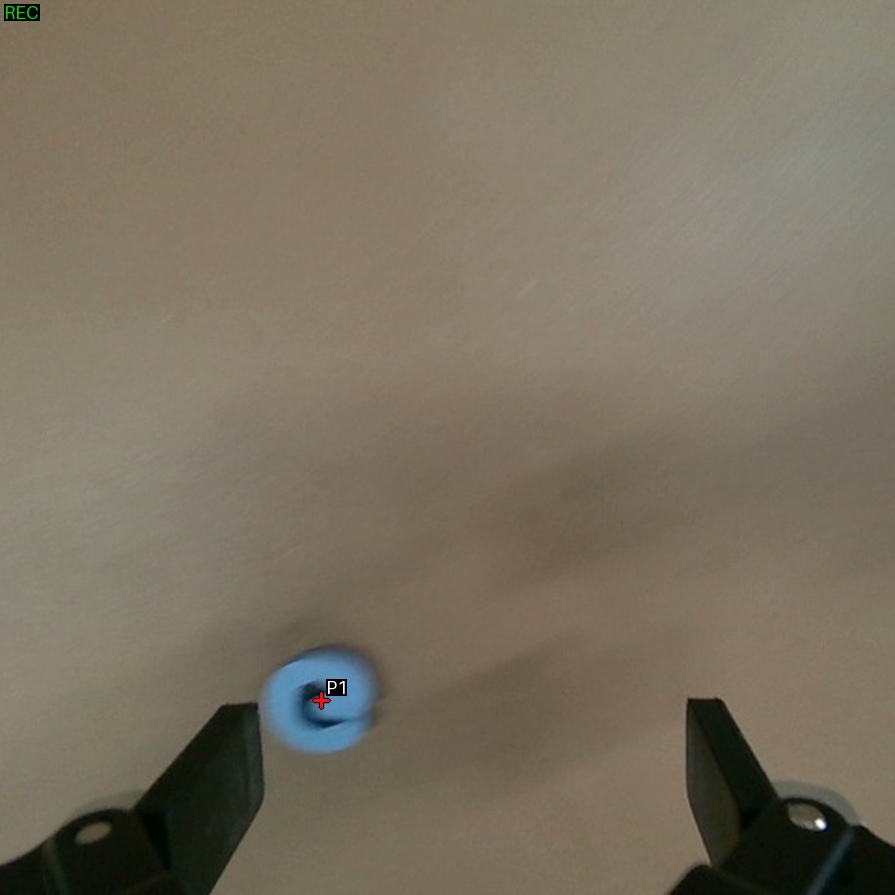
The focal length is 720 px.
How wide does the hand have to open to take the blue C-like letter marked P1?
~0.04 meters

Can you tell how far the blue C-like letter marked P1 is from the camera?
~0.22 meters

